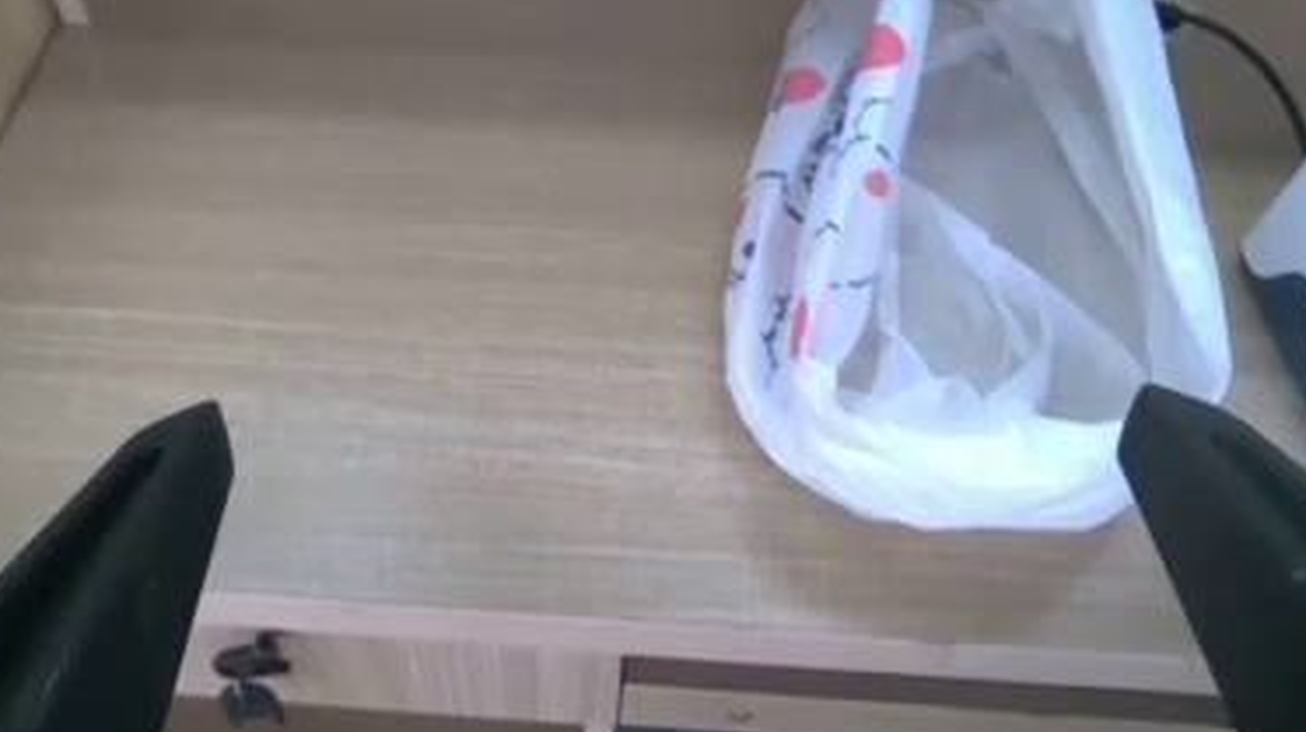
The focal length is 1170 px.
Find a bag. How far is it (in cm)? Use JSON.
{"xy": [968, 218], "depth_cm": 52.3}
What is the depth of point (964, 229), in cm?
51.6
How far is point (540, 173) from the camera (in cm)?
55.5
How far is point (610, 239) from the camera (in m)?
0.532
